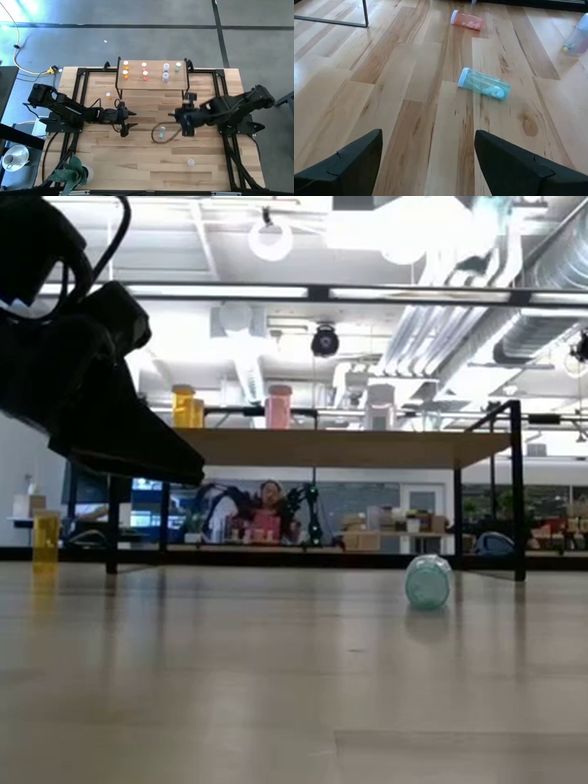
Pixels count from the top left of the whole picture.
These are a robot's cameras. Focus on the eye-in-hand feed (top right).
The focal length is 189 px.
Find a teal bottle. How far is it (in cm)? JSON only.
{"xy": [483, 84], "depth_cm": 24.2}
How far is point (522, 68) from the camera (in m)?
0.295
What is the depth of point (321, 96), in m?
0.237
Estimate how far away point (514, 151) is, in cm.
7.8
